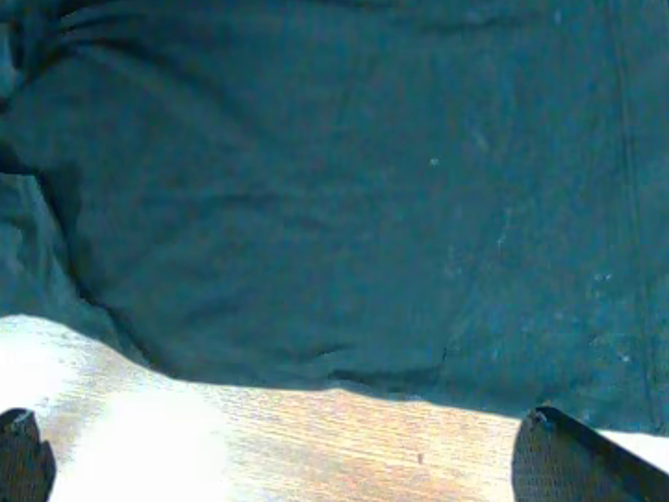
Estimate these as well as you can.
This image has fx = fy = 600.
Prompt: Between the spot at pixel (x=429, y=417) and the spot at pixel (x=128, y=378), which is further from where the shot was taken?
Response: spot at pixel (x=128, y=378)

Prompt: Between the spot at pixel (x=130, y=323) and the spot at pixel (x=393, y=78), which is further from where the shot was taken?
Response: spot at pixel (x=130, y=323)

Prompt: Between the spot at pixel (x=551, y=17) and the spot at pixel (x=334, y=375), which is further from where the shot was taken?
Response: spot at pixel (x=334, y=375)

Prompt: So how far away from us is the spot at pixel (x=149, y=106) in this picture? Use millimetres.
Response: 370

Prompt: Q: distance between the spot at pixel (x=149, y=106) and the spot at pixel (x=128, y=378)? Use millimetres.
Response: 181

